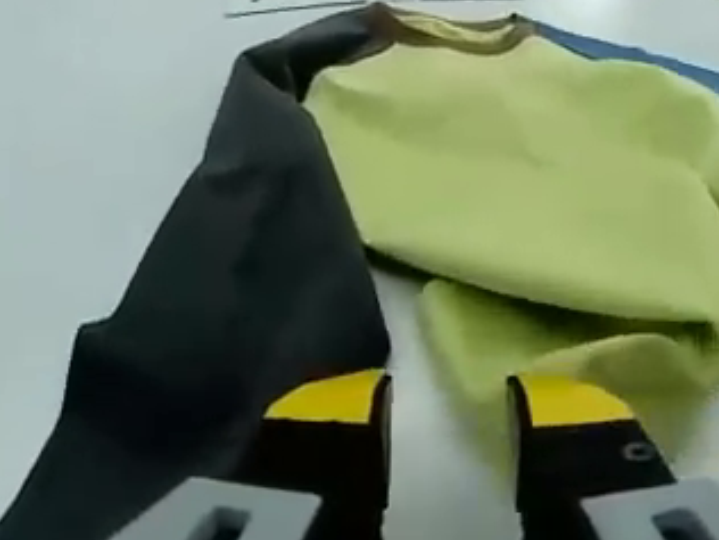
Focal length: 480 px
**Question:** Distance of the sweater at (538,197) from camera < 0.4 meters?
**Answer:** Yes.

**Question:** Distance of the spot at (629,160) from camera < 0.1 meters?
**Answer:** No.

**Question:** Distance of the spot at (633,167) from camera < 0.4 meters?
**Answer:** Yes.

**Question:** Distance of the spot at (267,140) from camera < 0.1 meters?
**Answer:** No.

**Question:** Distance of the spot at (92,12) from camera < 0.8 meters?
**Answer:** Yes.

**Question:** Distance of the spot at (433,121) from camera < 0.09 meters?
**Answer:** No.

